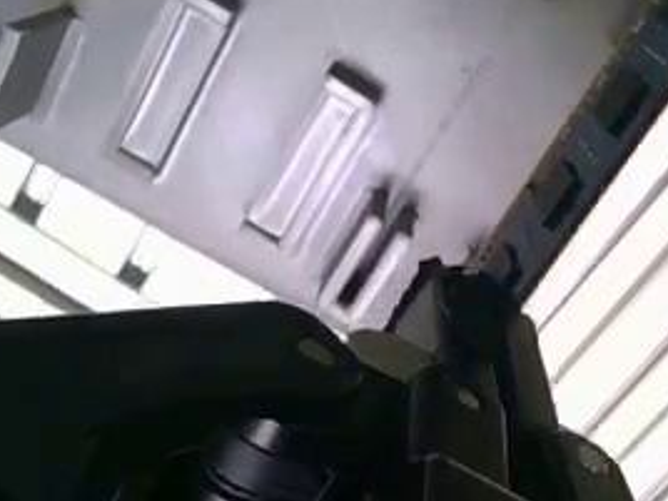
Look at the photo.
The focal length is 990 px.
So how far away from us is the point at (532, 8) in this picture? 289 mm
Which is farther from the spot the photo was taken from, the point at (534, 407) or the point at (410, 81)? The point at (410, 81)
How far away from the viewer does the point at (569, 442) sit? 123 mm
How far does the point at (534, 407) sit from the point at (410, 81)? 183 mm
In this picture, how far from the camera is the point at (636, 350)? 329 mm
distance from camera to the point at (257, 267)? 325 mm
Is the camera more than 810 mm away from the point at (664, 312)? No
